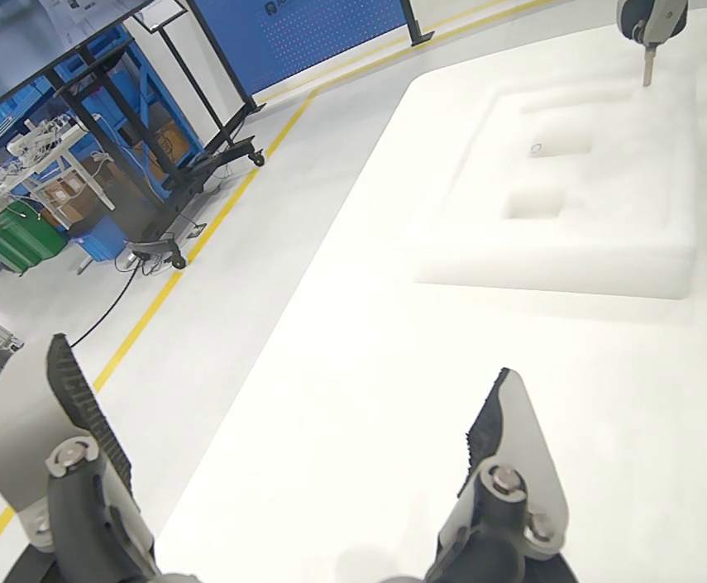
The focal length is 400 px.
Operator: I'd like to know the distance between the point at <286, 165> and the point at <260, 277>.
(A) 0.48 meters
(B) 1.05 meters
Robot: B
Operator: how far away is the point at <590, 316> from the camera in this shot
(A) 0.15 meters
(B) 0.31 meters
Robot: B
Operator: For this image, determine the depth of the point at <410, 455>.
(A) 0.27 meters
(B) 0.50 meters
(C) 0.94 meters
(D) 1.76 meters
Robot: A
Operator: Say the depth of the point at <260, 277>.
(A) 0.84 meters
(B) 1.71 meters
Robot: B
